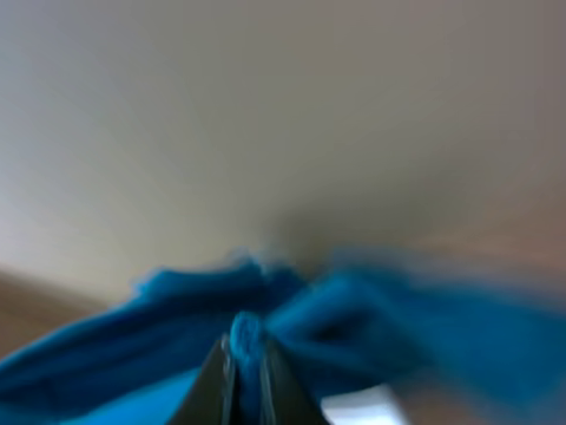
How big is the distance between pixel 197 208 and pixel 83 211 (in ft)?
0.724

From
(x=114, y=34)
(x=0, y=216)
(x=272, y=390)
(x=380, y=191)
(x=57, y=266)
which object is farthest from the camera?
(x=57, y=266)

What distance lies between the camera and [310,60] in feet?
1.242

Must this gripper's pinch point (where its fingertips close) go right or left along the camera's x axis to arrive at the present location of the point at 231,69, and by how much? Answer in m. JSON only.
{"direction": "left", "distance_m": 0.046}

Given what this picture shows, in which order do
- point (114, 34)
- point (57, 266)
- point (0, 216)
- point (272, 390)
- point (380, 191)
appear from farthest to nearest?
1. point (57, 266)
2. point (0, 216)
3. point (380, 191)
4. point (114, 34)
5. point (272, 390)

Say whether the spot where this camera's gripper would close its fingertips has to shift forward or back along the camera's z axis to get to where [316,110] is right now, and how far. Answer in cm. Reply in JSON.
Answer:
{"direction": "forward", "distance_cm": 33.6}

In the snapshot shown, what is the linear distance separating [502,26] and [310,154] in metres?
0.230

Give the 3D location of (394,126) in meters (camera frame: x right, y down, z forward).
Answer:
(0.124, -0.096, 0.440)

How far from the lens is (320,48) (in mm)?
368

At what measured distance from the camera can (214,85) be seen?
41.3 cm

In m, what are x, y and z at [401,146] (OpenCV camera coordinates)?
(0.139, -0.077, 0.462)

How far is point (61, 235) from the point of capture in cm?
72.3

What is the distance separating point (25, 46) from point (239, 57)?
0.247 metres

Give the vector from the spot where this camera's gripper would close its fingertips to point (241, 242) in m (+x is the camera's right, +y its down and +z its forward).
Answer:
(-0.066, 0.018, 0.567)

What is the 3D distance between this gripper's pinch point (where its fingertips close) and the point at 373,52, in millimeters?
342

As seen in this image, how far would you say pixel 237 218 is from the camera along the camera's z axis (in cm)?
61.0

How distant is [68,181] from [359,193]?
446 mm

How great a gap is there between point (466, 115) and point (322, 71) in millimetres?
161

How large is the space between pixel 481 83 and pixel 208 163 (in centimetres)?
32.9

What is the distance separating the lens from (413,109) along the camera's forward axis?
418 mm

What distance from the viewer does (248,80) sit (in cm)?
40.4

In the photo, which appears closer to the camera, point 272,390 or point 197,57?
point 272,390

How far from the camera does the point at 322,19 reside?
0.344 meters

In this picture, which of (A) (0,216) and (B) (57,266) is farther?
(B) (57,266)

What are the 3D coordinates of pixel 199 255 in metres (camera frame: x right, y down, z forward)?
(-0.158, 0.081, 0.715)

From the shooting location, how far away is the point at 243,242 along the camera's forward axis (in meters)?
0.663
